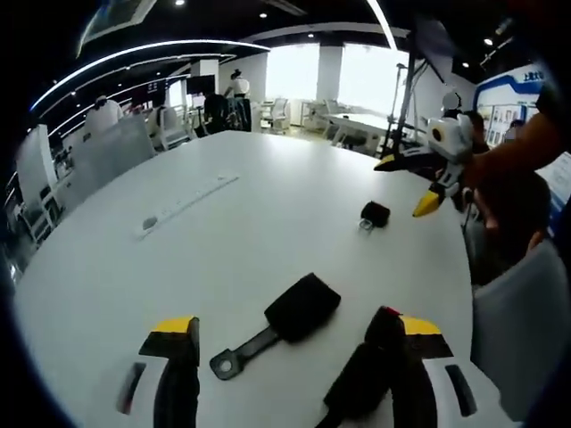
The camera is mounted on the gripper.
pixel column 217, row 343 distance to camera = 170 millimetres.
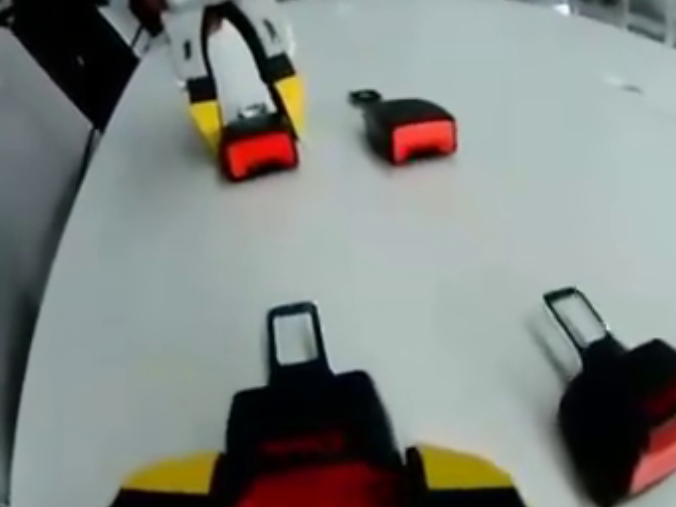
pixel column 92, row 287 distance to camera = 209 millimetres.
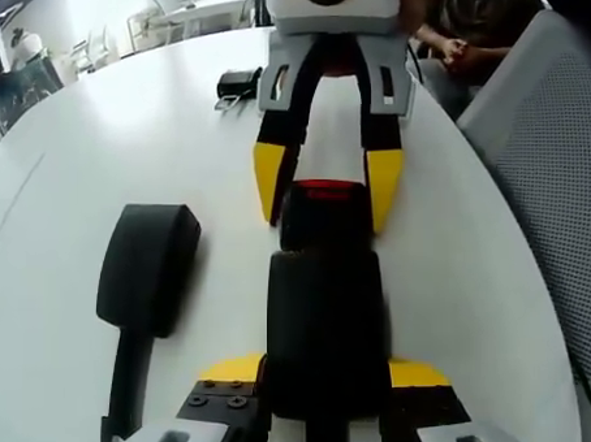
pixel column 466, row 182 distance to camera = 192 millimetres.
